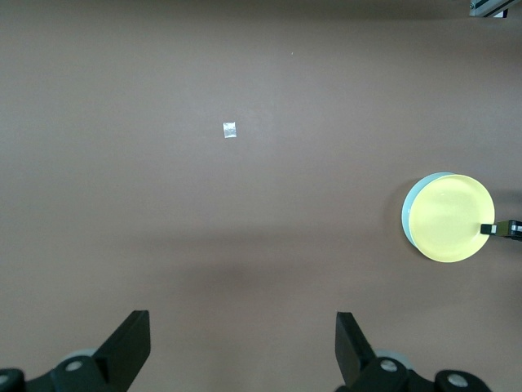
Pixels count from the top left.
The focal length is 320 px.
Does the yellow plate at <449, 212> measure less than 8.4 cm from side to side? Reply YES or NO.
NO
